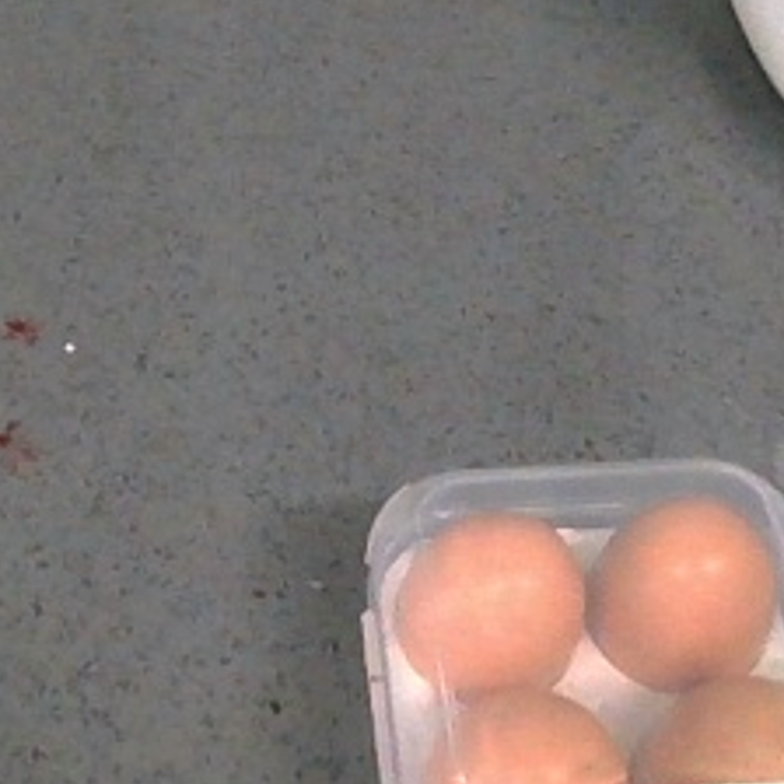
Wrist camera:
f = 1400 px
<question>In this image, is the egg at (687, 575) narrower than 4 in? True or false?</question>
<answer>true</answer>
